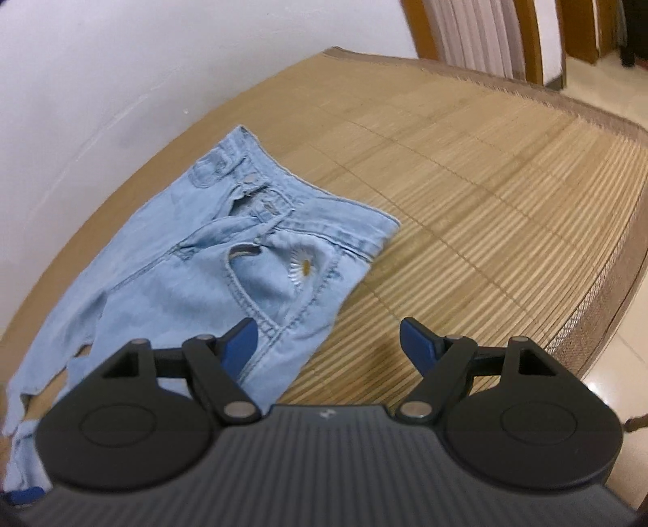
Relative to the spot at pixel (287, 409), the spot at pixel (427, 352) is further back by 5 centimetres.
The spot at pixel (414, 335) lies at roughly 12 centimetres from the camera.
The range from the camera to the spot at pixel (231, 403) is 6 centimetres.
The estimated depth of the spot at pixel (433, 380) from the camera is 7 centimetres.
The distance between the lens and the spot at pixel (435, 479) is 4 centimetres.
The camera is separated from the spot at pixel (167, 425) by 5 centimetres.
